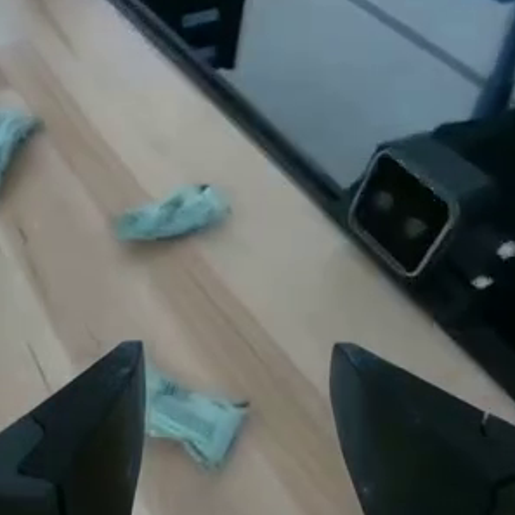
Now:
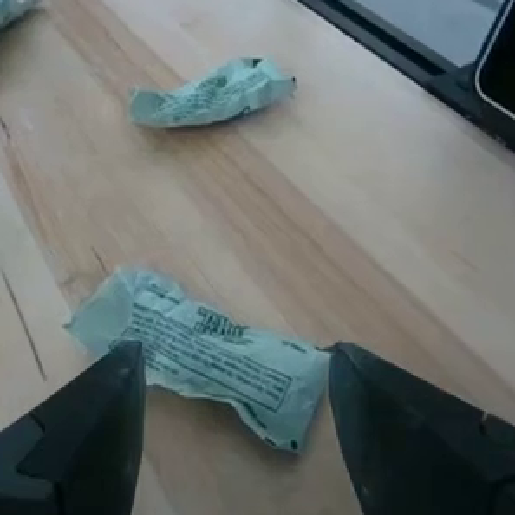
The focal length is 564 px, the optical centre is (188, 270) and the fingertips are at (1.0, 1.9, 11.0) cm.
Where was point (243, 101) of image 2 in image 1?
[193, 221]
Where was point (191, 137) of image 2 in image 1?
[156, 246]
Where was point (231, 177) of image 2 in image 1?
[184, 279]
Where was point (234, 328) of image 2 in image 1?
[183, 392]
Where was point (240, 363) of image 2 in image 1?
[186, 415]
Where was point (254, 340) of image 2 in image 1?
[195, 400]
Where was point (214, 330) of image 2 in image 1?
[171, 393]
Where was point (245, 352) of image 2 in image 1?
[190, 408]
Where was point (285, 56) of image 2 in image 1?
[227, 177]
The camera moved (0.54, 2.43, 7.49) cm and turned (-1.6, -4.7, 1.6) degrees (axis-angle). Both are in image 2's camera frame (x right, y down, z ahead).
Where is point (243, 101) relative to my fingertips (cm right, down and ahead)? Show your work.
In image 1: (193, 221)
Lens distortion: small
With the camera's turn undone = (193, 221) rotated by (1.6, 4.7, -1.6) degrees = (238, 204)
Shift in y = 204 - 101 = 103 px
Pixels from centre = 204 - 270 = -66 px
Depth = (focal length * move down - pixels from centre * move ahead) / shift = (564 * 2.43 - (-66) * 7.49) / 103 = (1370.52 - (-494.34)) / 103 = 1864.86 / 103 = 18.1 cm
Right of the camera = (x - centre x) * depth / focal length = (243 - 188) * 18.1 / 564 = 1.8 cm
Down from the camera = (y - centre y) * depth / focal length = (101 - 270) * 18.1 / 564 = -5.4 cm
From the fingertips = (right, down, depth) - fingertips = (1.8, -5.4, 18.1) - (1.0, 1.9, 11.0) = (0.8, -7.3, 7.1) cm
Between the fingers? no
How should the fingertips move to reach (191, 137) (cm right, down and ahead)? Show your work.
In image 1: (156, 246)
Lens distortion: small
With the camera's turn undone = (156, 246) rotated by (1.6, 4.7, -1.6) degrees = (201, 230)
Shift in y = 230 - 137 = 93 px
Pixels from centre = 230 - 270 = -40 px
Depth = (focal length * move down - pixels from centre * move ahead) / shift = (564 * 2.43 - (-40) * 7.49) / 93 = (1370.52 - (-299.6)) / 93 = 1670.12 / 93 = 18.0 cm
Right of the camera = (x - centre x) * depth / focal length = (191 - 188) * 18.0 / 564 = 0.1 cm
Down from the camera = (y - centre y) * depth / focal length = (137 - 270) * 18.0 / 564 = -4.2 cm
From the fingertips = (right, down, depth) - fingertips = (0.1, -4.2, 18.0) - (1.0, 1.9, 11.0) = (-0.9, -6.1, 7.0) cm
Between the fingers? no
